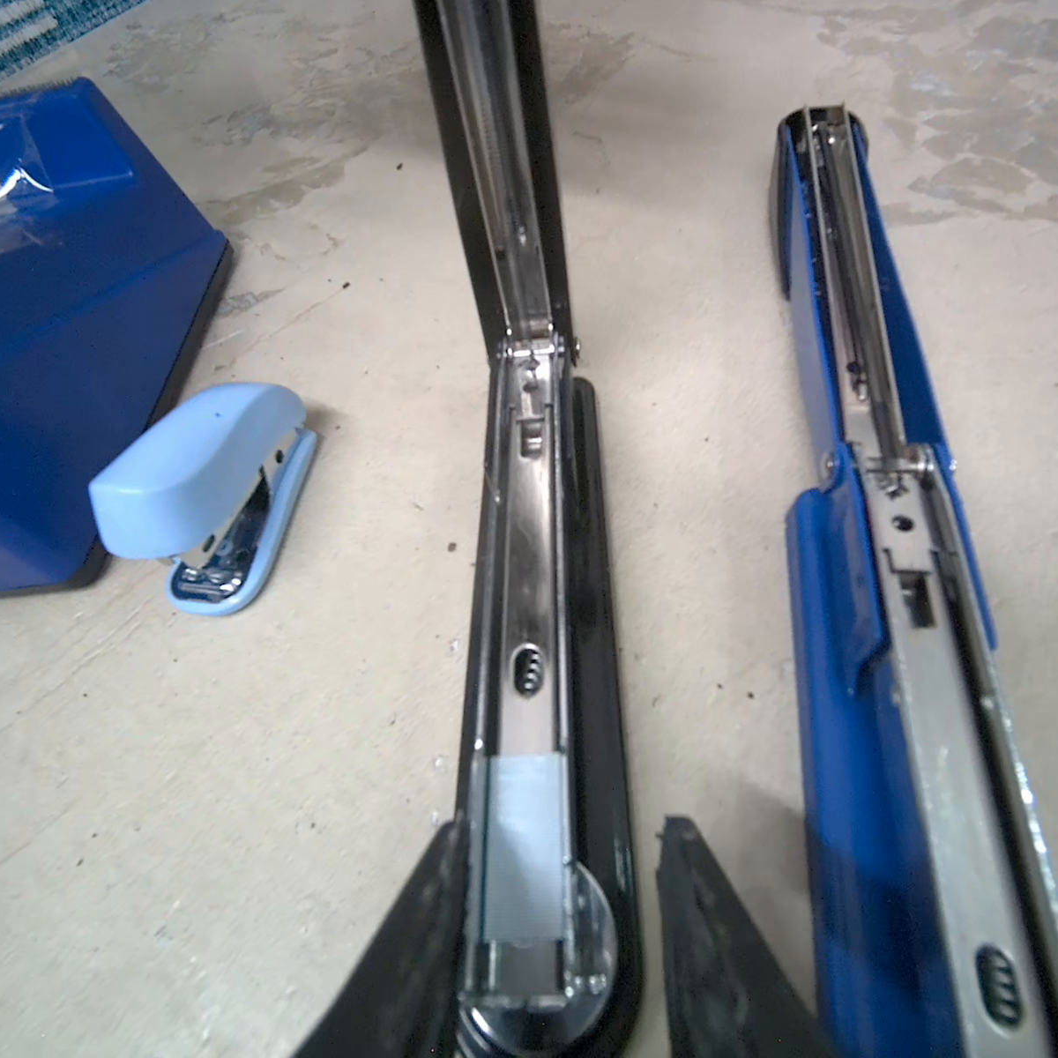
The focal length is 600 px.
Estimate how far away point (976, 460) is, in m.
0.155
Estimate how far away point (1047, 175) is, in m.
0.210
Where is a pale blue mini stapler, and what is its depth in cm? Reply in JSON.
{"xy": [197, 494], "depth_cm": 14.1}
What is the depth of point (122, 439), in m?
0.183
